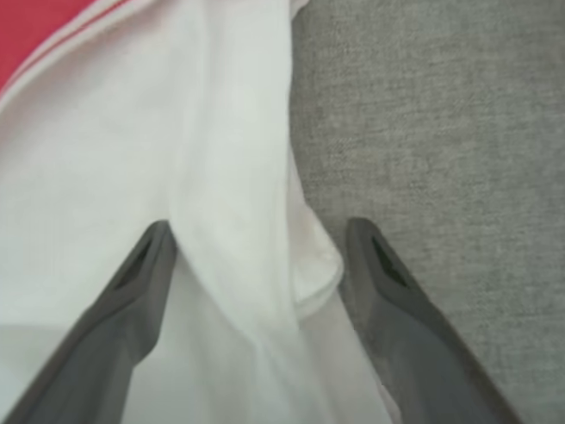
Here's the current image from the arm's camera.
Out of the point at <464, 376> and the white sleeve at <139, 174>, which one is the farther away? Reply in plain English.
Answer: Looks like the white sleeve at <139, 174>.
Checking: how far is the point at <184, 47> from my camera right now? Reply in plain English.
Answer: Maybe 10.4 cm.
what is distance of the point at <556, 77> to the camera
Reply in plain English.
Answer: Estimated at 11.3 cm.
If I'm looking through this camera, how far away is the point at <372, 193>? Reply in plain English.
Answer: Estimated at 11.2 cm.
What's the distance from my viewpoint to the point at <441, 84>? Reply in plain English.
Answer: Its depth is about 11.5 cm.
dist the white sleeve at <139, 174> to the point at <184, 47>? Reply in plain English.
Answer: Close to 3.4 cm.
